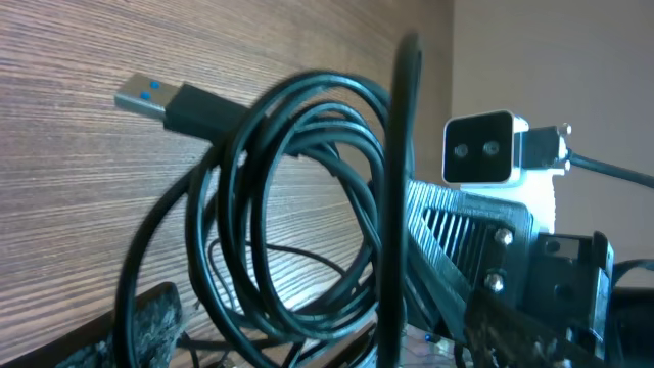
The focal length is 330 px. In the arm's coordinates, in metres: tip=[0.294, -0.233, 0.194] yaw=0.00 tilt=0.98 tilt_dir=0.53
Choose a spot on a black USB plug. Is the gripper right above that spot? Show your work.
Black USB plug: pixel (198, 113)
Where the gripper would land: (82, 227)
Error right in the picture ≈ -0.024 m (measured parallel to the ground, though from here the point appears right of the landing spot)
Error up in the picture ≈ 0.052 m
Picture right, in the arm's axes = (cos(yaw), sin(yaw)) = (cos(0.00), sin(0.00)) = (1.000, 0.000)
Picture up, in the arm's axes = (-sin(yaw), cos(yaw)) = (0.000, 1.000)
Move = error right · picture right + error up · picture up = -0.024 · (1.000, 0.000) + 0.052 · (0.000, 1.000) = (-0.024, 0.052) m
Target = tip + move = (0.294, -0.233) + (-0.024, 0.052) = (0.270, -0.181) m
Length of the move = √((-0.024)² + 0.052²) = 0.057 m
Lined up (within 0.02 m)? 0.057 ≥ 0.02, so no
